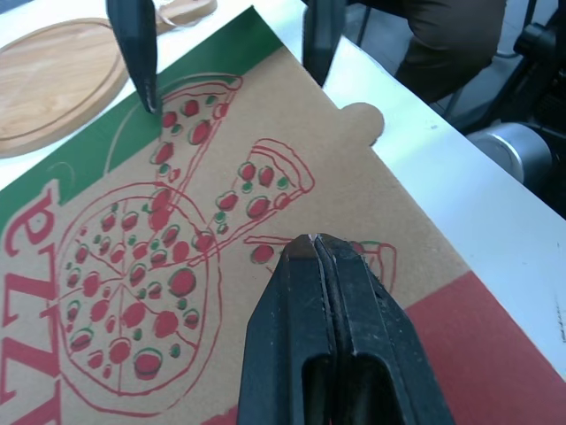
Question: If a banner gradually covered the image from the bottom up, which of the pizza or the round wooden peel would be hidden first?
Answer: the pizza

Question: If someone named the wrong side of the round wooden peel for the pizza from the camera's view, which side would the error say: right or left?
Answer: left

Question: To tow the round wooden peel further from the centre of the photo, which side of it should the rope be tied to, left or right?
Answer: left

Question: If you pan a magnifier downward starting at the photo's top edge, which of the round wooden peel or the pizza does it pass over first?
Answer: the round wooden peel

